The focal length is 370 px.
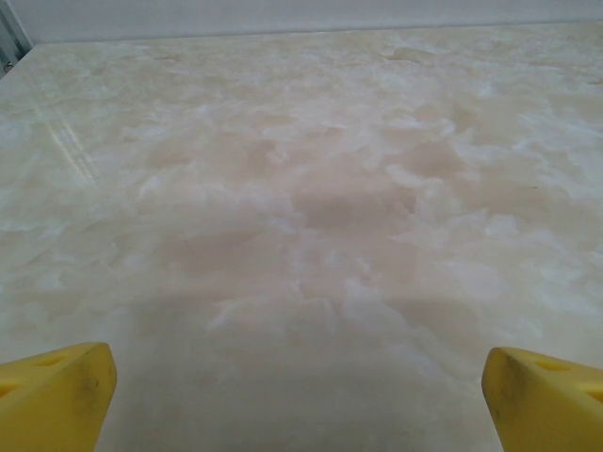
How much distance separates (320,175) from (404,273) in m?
0.082

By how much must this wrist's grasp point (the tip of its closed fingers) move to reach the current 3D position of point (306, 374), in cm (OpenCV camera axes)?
(0.4, 2.5, 5.8)

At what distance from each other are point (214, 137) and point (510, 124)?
0.207 metres

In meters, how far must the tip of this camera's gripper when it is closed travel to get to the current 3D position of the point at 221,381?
0.071

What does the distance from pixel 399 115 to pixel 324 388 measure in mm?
200

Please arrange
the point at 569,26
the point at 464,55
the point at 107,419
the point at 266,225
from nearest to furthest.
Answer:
the point at 107,419, the point at 266,225, the point at 464,55, the point at 569,26

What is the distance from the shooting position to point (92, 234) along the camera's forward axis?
0.206 metres

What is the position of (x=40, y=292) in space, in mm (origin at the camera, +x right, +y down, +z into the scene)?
(-127, 32, 183)

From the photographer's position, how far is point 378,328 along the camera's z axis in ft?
0.536

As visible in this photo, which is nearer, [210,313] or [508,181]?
[210,313]

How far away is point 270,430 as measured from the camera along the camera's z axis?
13.9cm

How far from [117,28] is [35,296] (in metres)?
0.345

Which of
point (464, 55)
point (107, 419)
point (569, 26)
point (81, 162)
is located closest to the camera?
point (107, 419)

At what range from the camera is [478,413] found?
13.9cm

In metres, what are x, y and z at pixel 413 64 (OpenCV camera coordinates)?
(0.102, -0.142, 0.317)

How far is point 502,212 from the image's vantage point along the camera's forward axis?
0.671ft

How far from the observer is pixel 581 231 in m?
0.194

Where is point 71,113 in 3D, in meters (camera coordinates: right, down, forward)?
(-0.177, -0.091, 0.290)

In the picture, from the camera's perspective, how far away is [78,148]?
0.259m

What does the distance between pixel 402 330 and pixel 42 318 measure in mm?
167

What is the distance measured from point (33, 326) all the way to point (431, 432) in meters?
0.178

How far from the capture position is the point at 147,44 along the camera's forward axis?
0.366 meters

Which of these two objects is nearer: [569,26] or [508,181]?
[508,181]

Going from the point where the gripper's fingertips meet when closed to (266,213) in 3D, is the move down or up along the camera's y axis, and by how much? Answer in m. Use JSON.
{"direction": "up", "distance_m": 0.043}

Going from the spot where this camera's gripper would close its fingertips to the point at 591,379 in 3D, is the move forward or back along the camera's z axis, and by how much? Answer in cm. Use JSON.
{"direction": "back", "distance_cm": 2.1}

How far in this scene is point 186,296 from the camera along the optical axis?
0.178 m

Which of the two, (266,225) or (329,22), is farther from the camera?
(329,22)
